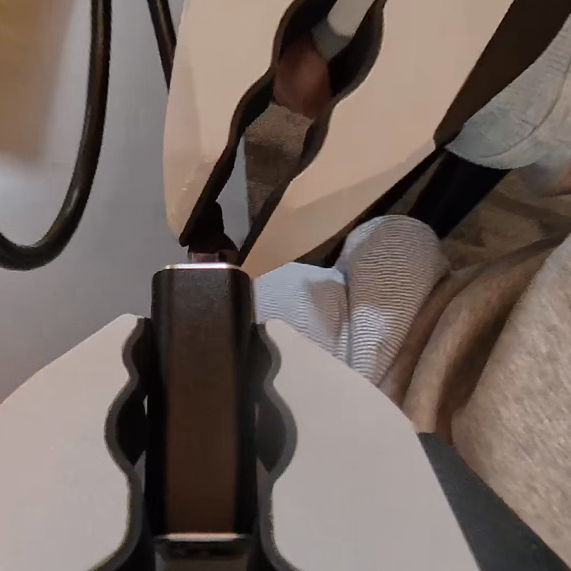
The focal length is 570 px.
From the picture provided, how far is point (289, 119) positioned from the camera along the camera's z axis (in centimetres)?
30.9

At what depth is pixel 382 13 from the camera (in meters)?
0.149

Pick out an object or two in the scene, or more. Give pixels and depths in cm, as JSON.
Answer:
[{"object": "slim black adapter", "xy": [199, 399], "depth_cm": 10.9}]

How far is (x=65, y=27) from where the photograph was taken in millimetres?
276

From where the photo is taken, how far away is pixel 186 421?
107mm
